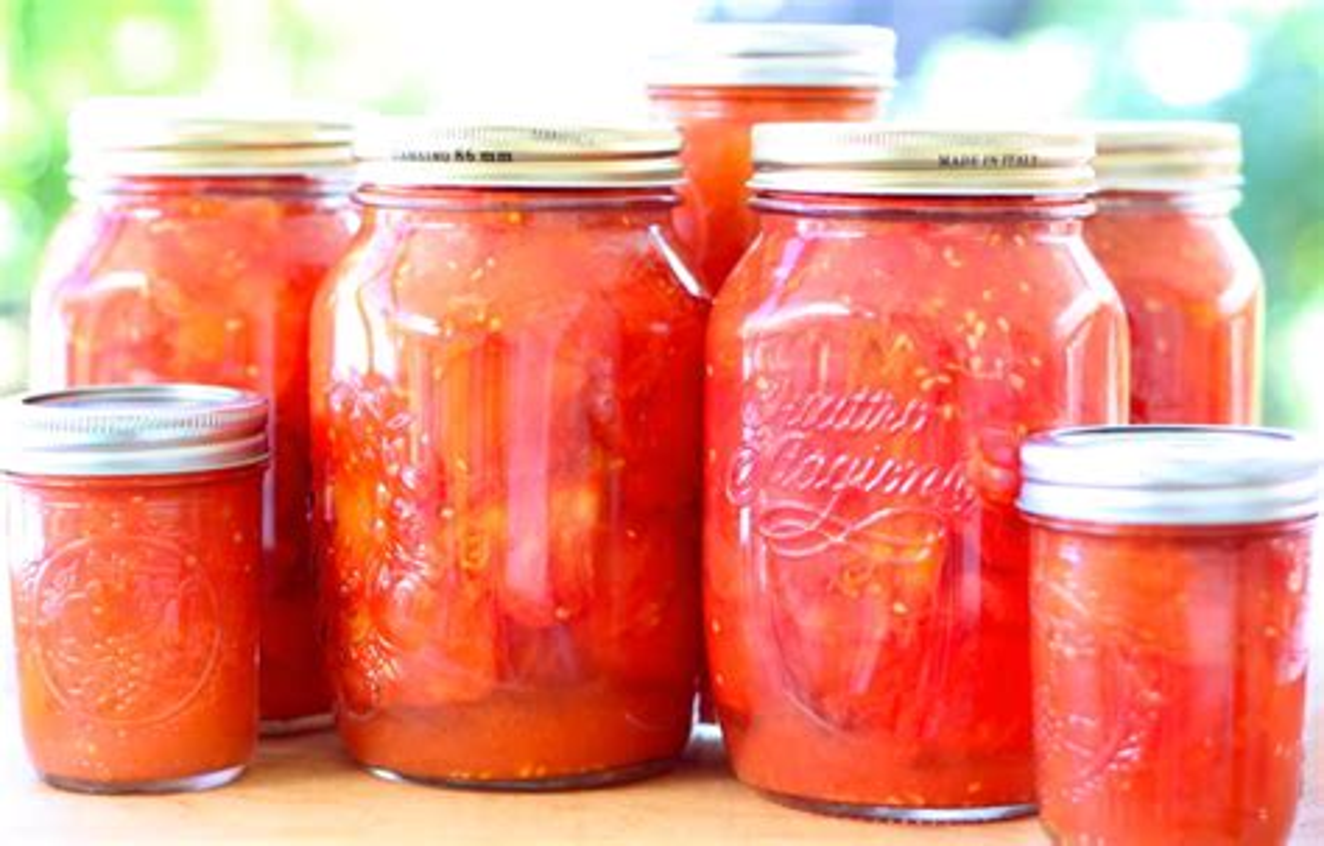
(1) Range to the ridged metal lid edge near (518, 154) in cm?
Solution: 101.7 centimeters
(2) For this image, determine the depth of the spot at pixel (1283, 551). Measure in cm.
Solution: 94.3 centimeters
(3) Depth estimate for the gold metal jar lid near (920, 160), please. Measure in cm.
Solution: 98.9 centimeters
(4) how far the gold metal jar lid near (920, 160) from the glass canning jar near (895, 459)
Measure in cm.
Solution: 7.8 centimeters
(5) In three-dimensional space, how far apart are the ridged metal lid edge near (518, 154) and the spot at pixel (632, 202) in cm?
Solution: 3.9 centimeters
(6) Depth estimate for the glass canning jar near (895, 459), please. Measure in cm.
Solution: 98.8 centimeters
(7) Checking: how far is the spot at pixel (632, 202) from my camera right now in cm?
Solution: 103.8 centimeters
